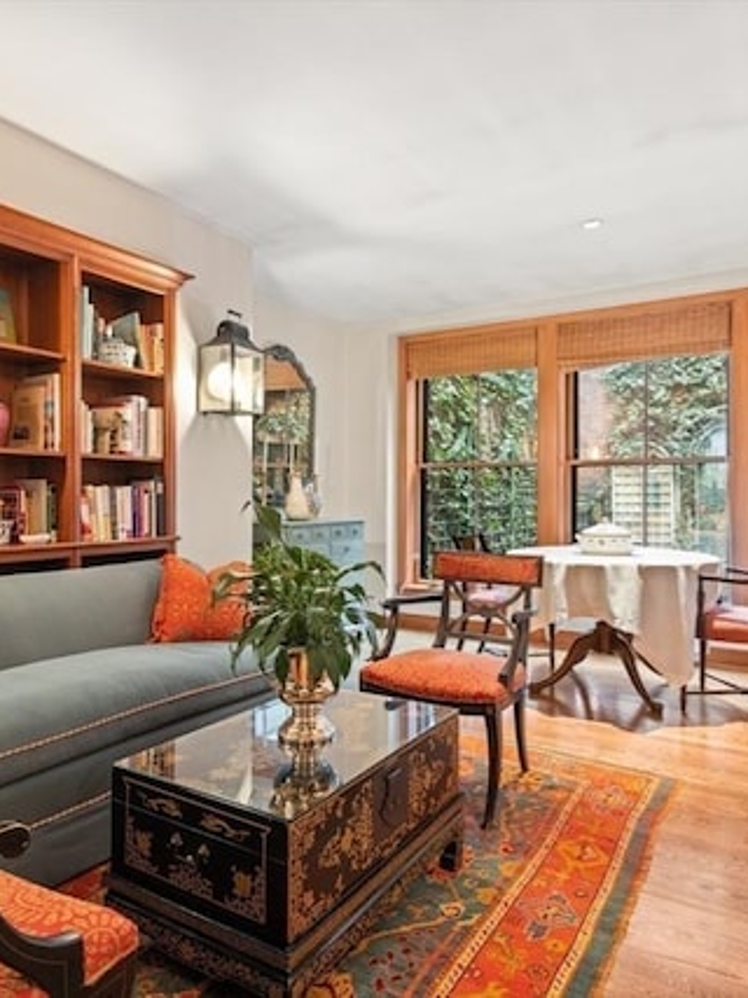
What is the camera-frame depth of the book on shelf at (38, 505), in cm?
310.0
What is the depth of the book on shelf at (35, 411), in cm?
306.4
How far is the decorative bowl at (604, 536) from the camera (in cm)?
405.9
